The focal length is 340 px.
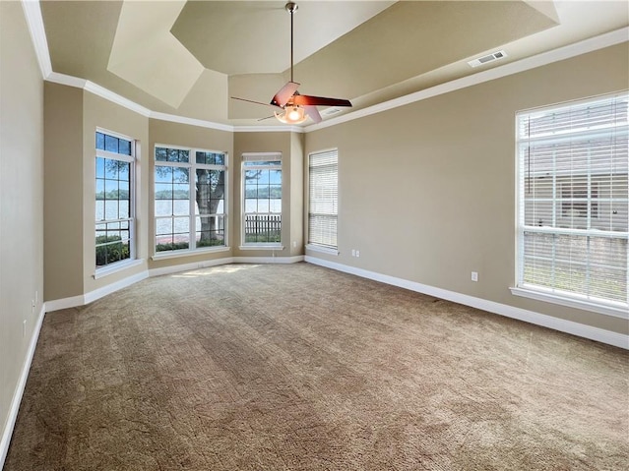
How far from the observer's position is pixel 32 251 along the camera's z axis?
11.4ft

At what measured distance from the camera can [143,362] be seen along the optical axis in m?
3.09

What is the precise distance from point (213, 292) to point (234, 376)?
270 cm

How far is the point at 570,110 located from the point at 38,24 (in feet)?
17.9

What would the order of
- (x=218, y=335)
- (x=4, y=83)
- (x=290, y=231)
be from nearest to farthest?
(x=4, y=83) < (x=218, y=335) < (x=290, y=231)

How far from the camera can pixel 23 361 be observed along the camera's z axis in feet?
9.02

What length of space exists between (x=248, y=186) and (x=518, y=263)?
18.5ft

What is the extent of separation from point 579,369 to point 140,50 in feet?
19.3

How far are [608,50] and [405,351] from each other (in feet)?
11.8

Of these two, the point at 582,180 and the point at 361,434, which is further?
the point at 582,180

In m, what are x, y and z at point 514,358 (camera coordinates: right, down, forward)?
(1.85, 1.14, 3.18)

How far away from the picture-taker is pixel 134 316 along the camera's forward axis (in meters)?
4.31

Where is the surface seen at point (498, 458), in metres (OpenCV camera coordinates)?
(1.03, 1.25, 1.93)

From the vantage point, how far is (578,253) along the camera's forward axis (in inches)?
149

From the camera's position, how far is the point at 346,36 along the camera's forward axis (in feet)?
14.9

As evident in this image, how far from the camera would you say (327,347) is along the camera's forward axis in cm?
340

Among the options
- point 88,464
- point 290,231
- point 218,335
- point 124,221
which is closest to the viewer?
point 88,464

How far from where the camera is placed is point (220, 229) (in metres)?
7.75

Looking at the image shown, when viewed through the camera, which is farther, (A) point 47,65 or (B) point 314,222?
(B) point 314,222

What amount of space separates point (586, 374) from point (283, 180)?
627 centimetres

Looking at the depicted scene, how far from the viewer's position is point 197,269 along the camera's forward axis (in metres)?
7.11

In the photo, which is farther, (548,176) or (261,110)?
(261,110)

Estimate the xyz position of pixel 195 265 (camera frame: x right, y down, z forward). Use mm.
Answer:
(-2504, 640, 7227)
